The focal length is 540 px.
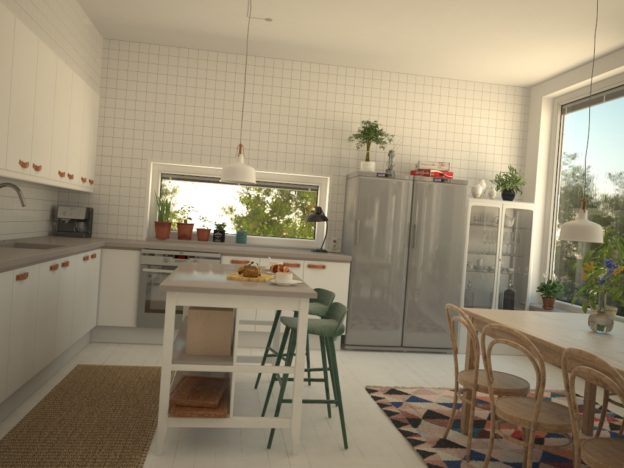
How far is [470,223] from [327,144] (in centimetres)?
169

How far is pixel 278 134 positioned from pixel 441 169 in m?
1.70

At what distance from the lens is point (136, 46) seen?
5.39 m

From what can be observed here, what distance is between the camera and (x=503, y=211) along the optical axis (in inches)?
218

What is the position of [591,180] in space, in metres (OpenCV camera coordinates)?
(2.68, -0.48, 5.19)

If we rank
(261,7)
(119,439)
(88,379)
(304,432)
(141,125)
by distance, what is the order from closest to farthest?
(119,439) < (304,432) < (88,379) < (261,7) < (141,125)

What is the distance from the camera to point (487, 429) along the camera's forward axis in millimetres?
3381

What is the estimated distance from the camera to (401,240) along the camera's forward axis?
532 cm

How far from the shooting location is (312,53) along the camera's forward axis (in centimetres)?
537

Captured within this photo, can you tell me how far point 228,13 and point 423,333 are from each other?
11.3ft

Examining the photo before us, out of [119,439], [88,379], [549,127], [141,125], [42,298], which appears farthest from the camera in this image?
[549,127]

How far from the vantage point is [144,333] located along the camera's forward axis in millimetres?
4973

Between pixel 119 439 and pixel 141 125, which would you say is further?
pixel 141 125

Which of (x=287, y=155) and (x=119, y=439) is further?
(x=287, y=155)

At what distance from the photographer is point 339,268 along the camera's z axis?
5.18 m

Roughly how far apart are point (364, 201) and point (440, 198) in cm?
77

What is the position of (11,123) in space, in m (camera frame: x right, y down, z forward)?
(-1.81, -0.64, 3.26)

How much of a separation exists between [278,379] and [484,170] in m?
3.88

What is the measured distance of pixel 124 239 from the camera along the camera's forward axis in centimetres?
528

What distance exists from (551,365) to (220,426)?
3758mm

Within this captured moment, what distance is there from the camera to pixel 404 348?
17.6 ft

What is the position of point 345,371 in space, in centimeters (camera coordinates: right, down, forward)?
(28, 119, 453)

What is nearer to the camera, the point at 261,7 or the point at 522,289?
the point at 261,7
